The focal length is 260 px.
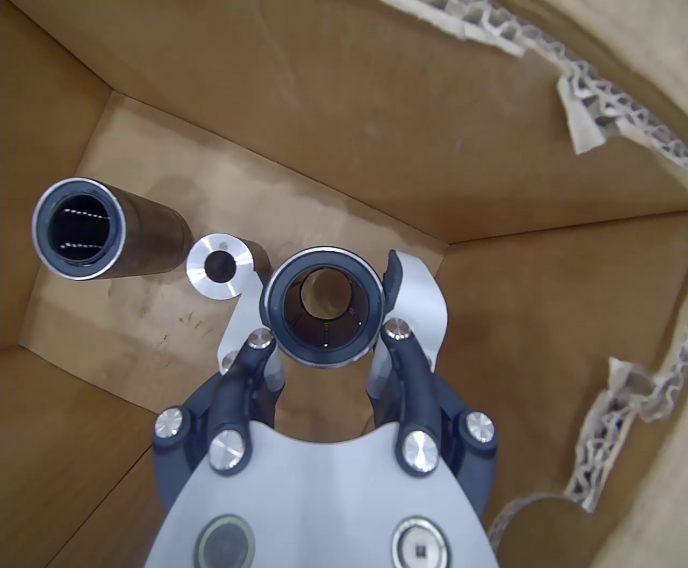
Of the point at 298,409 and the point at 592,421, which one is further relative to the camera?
the point at 298,409

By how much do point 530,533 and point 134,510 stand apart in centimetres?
18.4

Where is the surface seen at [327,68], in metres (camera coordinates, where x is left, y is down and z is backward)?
(0.002, -0.064, -0.076)

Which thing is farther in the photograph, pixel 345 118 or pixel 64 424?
pixel 64 424

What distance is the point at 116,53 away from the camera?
4.67 inches

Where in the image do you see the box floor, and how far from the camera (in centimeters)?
[134,322], 18.8 centimeters

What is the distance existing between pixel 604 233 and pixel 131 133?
0.282 meters

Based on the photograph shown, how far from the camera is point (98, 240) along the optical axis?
5.53 inches

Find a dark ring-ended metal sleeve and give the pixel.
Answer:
(325, 306)

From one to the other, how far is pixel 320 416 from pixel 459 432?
0.158 meters

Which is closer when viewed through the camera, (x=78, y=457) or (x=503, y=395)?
(x=503, y=395)

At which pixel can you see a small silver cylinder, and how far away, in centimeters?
(221, 266), 14.9 centimeters

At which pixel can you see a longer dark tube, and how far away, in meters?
(81, 236), 0.132 meters

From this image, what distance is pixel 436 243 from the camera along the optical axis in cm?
19.6

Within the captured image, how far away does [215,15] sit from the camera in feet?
0.233

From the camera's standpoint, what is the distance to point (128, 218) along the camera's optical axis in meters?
0.122

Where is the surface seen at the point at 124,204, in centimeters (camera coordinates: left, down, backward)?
(10.3, -3.4, -12.2)

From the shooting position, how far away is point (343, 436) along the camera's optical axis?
20.2 centimetres

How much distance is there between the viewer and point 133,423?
175mm

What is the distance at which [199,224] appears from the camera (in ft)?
0.617

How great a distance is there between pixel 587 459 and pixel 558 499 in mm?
17
